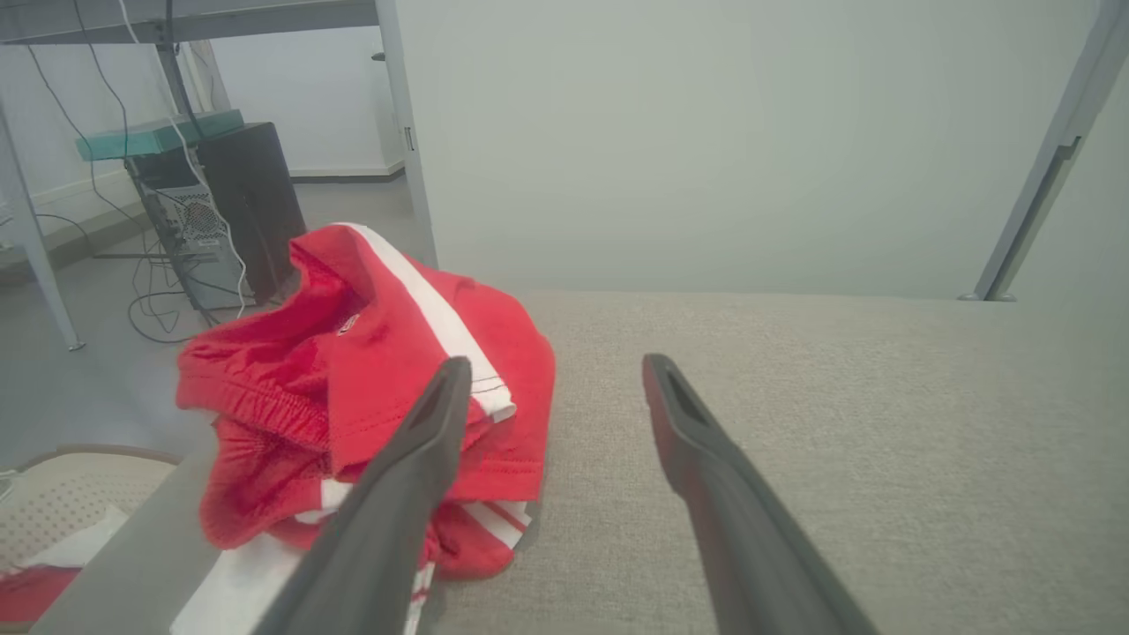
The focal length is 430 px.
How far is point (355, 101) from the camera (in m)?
2.818
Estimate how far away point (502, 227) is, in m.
0.747
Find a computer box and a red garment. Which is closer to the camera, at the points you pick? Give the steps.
Computer box: at (162, 186), depth ≈ 113.3 cm
Red garment: at (311, 371), depth ≈ 20.8 cm
Comparison: 20.8 < 113.3
Closer to the camera: red garment
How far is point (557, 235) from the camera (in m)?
0.744
